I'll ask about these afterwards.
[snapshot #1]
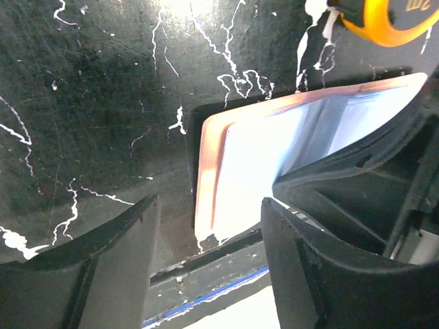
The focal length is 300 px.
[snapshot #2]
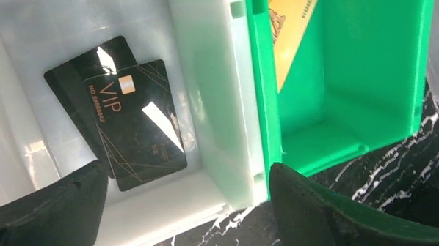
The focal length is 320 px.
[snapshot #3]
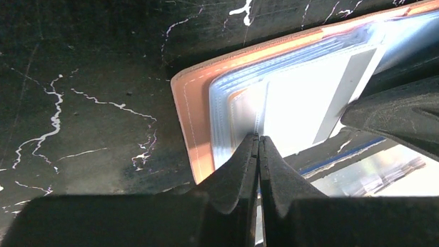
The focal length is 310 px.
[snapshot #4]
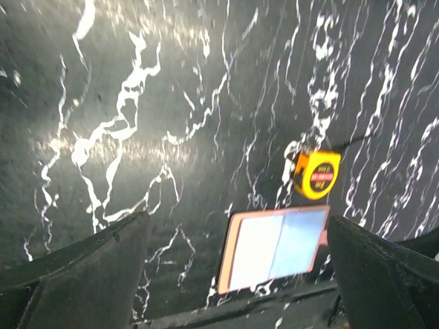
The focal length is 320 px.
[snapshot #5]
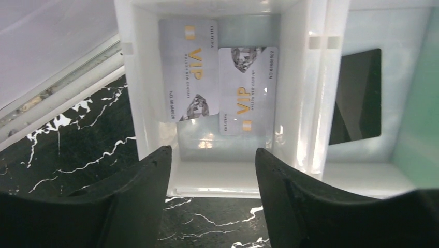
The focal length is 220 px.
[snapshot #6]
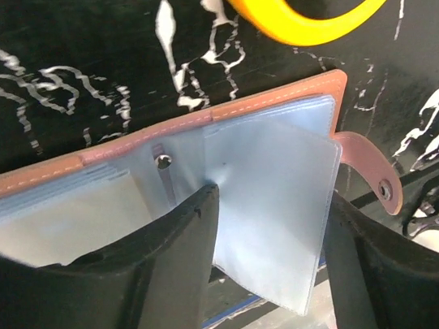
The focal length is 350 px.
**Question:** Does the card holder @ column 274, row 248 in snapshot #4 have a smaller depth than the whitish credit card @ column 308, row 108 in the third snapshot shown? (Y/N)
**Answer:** N

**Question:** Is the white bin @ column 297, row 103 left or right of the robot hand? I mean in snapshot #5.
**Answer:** right

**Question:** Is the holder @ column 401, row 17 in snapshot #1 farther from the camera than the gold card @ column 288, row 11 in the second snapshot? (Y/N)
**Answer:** N

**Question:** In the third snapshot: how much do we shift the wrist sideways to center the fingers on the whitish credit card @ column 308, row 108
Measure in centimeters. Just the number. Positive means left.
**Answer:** -2.4

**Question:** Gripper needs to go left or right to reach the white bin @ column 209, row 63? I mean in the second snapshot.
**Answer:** right

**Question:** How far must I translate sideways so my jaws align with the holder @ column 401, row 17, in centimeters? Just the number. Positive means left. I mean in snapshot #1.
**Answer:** -8.3

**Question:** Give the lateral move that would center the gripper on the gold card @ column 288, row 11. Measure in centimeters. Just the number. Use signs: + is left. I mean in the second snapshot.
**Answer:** -7.3

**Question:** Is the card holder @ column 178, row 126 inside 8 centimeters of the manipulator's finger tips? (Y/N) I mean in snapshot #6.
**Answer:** Y

